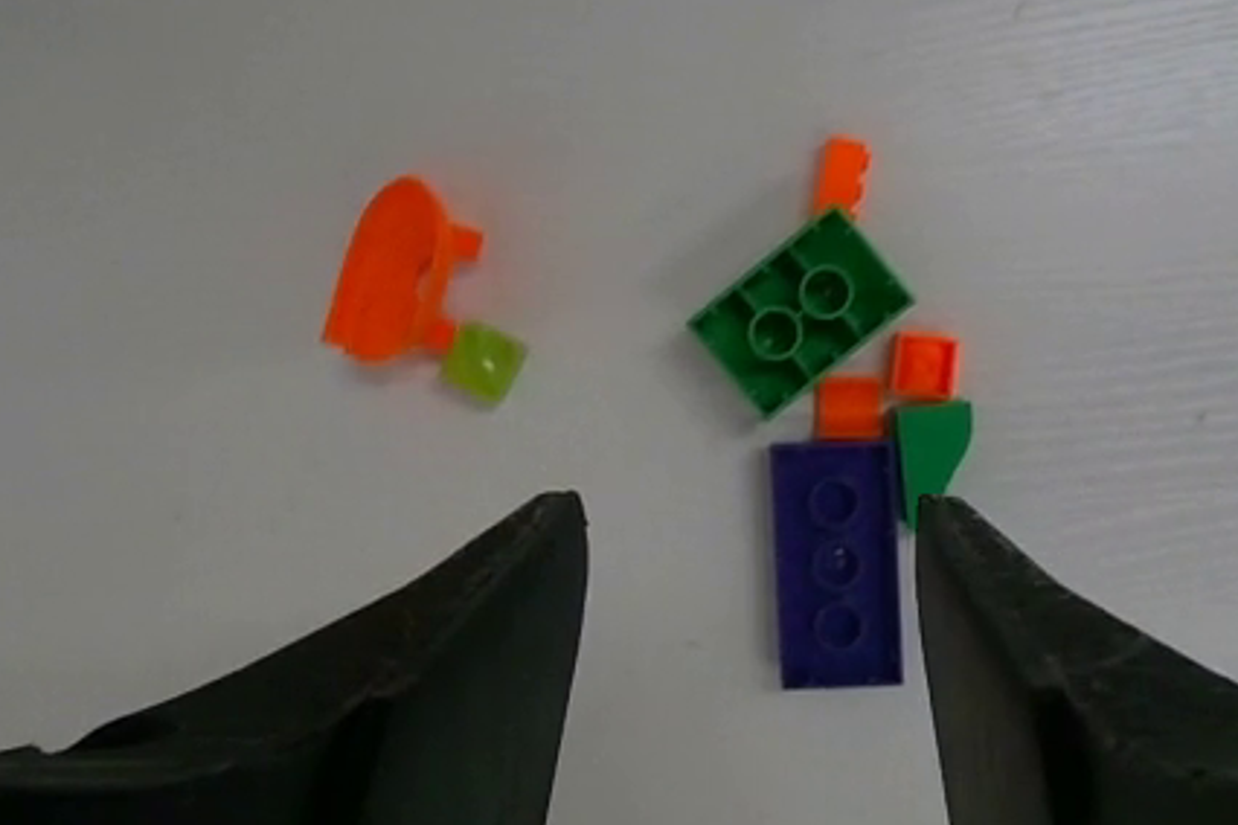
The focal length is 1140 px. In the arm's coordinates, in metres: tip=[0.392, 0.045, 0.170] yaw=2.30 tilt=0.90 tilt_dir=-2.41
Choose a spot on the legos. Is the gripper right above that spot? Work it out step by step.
Legos: pixel (803, 315)
Going straight down, the gripper lands at: (769, 465)
Offset right in the image ~ 0.008 m
Offset up in the image ~ 0.038 m
Image right, in the arm's axes = (cos(yaw), sin(yaw)) = (cos(2.30), sin(2.30)) = (-0.666, 0.746)
Image up, in the arm's axes = (-sin(yaw), cos(yaw)) = (-0.746, -0.666)
Move = offset right * image right + offset up * image up = 0.008 * (-0.666, 0.746) + 0.038 * (-0.746, -0.666) = (-0.034, -0.019) m
Goal = tip + move = (0.392, 0.045) + (-0.034, -0.019) = (0.358, 0.026) m
Distance to move = sqrt((-0.034)**2 + (-0.019)**2) = 0.039 m
Lined up (within 0.02 m)? 0.039 >= 0.02, so no
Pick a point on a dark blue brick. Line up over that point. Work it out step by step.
Dark blue brick: pixel (838, 562)
Going straight down, the gripper lands at: (769, 465)
Offset right in the image ~ 0.016 m
Offset up in the image ~ -0.025 m
Image right, in the arm's axes = (cos(yaw), sin(yaw)) = (cos(2.30), sin(2.30)) = (-0.666, 0.746)
Image up, in the arm's axes = (-sin(yaw), cos(yaw)) = (-0.746, -0.666)
Move = offset right * image right + offset up * image up = 0.016 * (-0.666, 0.746) + (-0.025) * (-0.746, -0.666) = (0.008, 0.029) m
Goal = tip + move = (0.392, 0.045) + (0.008, 0.029) = (0.400, 0.074) m
Distance to move = sqrt(0.008**2 + 0.029**2) = 0.030 m
Lined up to begin with (within 0.02 m)? 0.030 >= 0.02, so no
